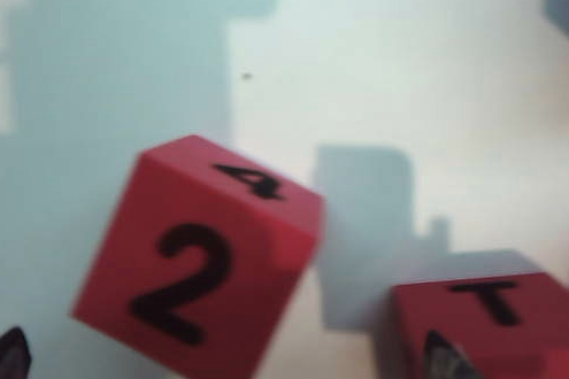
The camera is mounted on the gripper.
Q: aim check on the red cube, tolerance 40 millimeters
Return a boolean.
A: true
Q: What forward advance puts the fingertips level with the red cube in millimeters?
A: 36
